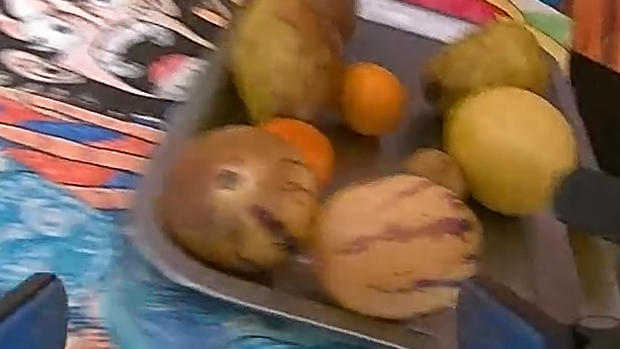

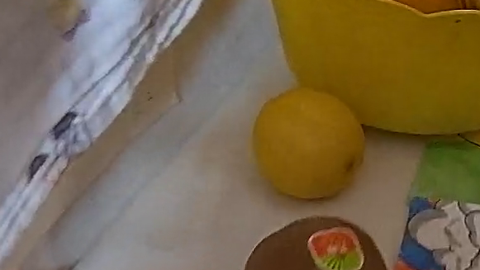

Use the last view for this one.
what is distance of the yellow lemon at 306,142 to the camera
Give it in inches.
Somewhere near 11 in.
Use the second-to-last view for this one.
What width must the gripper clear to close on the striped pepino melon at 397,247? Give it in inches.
I'd put it at 2 in.
